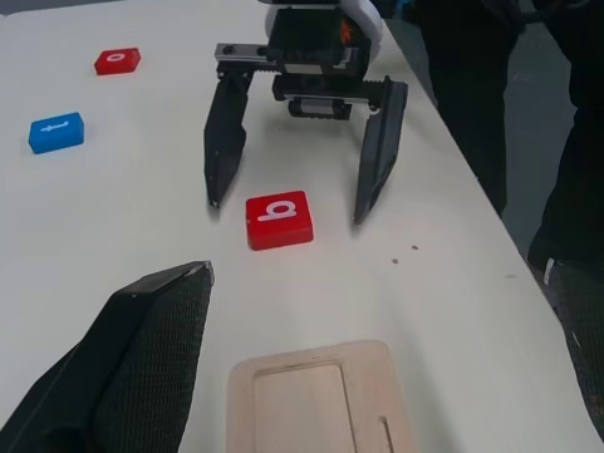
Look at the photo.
Say how far the point at (585, 218) is from the point at (411, 227). In millimetres, please. Format: JSON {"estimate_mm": 756}
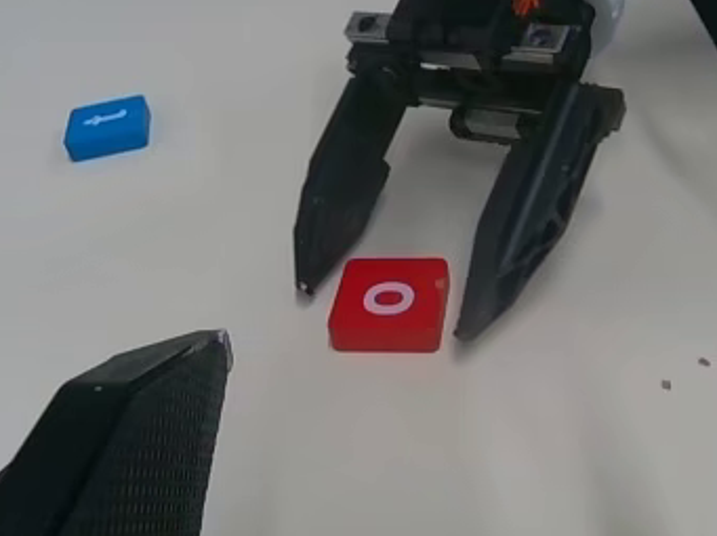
Say how far the point at (621, 274) is from the point at (562, 192). In millimetres, please. Format: JSON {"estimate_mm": 31}
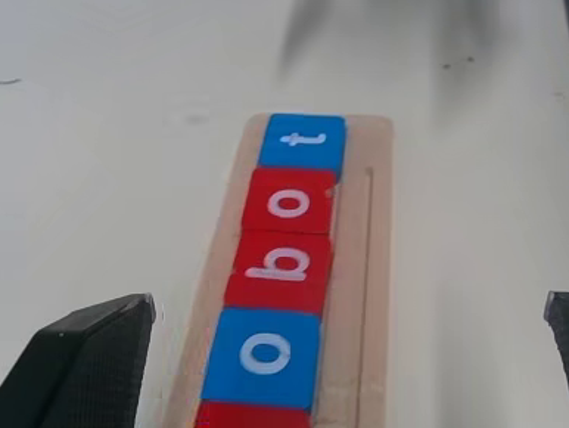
Say how far the point at (504, 202) is from the point at (375, 217). In millimetres, please. Format: JSON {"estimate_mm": 49}
